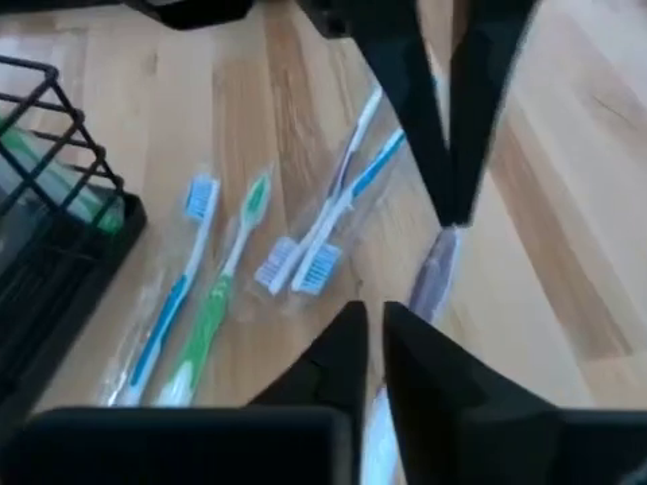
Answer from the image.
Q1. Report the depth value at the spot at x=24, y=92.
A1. about 33 centimetres

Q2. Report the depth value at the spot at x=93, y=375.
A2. about 21 centimetres

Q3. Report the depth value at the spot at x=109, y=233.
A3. about 24 centimetres

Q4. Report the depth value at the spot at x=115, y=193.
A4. about 24 centimetres

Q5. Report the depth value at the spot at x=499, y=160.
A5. about 28 centimetres

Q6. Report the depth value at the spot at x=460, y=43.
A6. about 11 centimetres

